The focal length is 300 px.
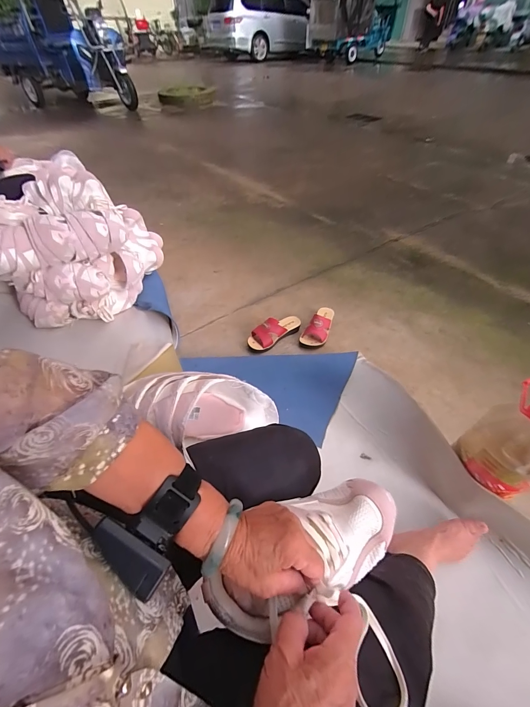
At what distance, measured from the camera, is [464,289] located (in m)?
1.39

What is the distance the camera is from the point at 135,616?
9.50 inches

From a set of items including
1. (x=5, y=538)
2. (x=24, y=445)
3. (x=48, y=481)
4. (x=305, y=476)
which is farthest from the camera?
(x=305, y=476)

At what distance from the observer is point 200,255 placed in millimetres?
1485

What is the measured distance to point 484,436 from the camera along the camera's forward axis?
0.61 meters

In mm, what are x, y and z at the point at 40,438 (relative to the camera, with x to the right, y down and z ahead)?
(-162, 61, 220)

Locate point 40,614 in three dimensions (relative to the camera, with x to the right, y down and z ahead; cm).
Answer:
(-11.7, 13.6, 15.9)

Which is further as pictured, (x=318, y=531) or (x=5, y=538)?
(x=318, y=531)

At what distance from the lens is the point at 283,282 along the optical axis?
1349 millimetres

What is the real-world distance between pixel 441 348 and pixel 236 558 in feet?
3.28

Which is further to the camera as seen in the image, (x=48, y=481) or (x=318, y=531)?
(x=318, y=531)

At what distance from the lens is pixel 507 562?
0.65m

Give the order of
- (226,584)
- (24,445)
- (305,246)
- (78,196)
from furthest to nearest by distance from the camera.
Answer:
1. (305,246)
2. (78,196)
3. (226,584)
4. (24,445)

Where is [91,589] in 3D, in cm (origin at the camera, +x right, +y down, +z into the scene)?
(-10.7, 14.5, 18.8)

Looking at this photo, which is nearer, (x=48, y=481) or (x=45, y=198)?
(x=48, y=481)

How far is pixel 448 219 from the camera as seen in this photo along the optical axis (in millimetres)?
1873

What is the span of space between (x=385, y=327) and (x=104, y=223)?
1062 mm

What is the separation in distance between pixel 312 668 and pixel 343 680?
23 millimetres

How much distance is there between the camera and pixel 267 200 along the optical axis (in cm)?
216.5

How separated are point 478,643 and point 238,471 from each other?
61.5 centimetres

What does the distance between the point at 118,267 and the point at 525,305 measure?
5.430 feet

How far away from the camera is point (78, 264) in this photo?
1.00 meters

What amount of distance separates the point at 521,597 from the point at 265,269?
1.28m
